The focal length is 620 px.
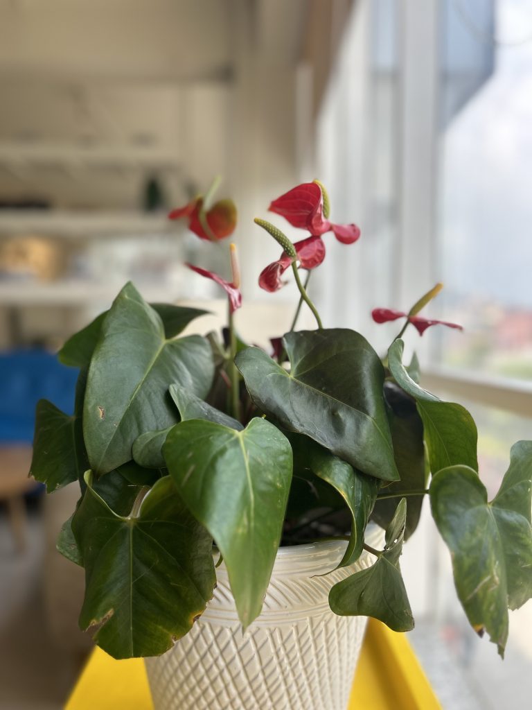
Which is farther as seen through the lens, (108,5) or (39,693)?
(108,5)

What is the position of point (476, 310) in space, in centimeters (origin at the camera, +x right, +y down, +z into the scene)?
(39, -8, 114)

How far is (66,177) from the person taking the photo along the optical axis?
5.42 meters

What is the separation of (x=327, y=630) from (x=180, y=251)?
3.61 m

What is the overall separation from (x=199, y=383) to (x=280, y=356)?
0.10m

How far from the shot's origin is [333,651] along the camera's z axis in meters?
0.47

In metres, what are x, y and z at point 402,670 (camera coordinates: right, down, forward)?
(0.13, 0.31, 0.61)

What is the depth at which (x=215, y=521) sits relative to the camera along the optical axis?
30cm

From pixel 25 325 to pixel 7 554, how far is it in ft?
8.99

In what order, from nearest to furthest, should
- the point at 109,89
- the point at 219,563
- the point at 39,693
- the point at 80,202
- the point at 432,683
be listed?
the point at 219,563
the point at 432,683
the point at 39,693
the point at 109,89
the point at 80,202

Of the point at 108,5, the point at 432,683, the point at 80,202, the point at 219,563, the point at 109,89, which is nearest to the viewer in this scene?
the point at 219,563

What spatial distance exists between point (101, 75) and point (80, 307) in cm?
157

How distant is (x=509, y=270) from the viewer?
39.2 inches

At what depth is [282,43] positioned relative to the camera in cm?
322

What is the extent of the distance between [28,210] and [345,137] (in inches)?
92.0

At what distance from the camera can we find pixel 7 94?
4.89 m

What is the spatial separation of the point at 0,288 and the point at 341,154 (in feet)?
7.69

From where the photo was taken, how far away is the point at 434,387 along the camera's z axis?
116cm

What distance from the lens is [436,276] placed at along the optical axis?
1.38 meters

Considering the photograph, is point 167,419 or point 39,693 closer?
point 167,419

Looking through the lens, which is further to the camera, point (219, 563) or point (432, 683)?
point (432, 683)

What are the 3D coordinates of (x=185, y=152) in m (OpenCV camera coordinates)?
(-0.49, -1.24, 3.80)

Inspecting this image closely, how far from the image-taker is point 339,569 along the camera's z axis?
0.45 metres
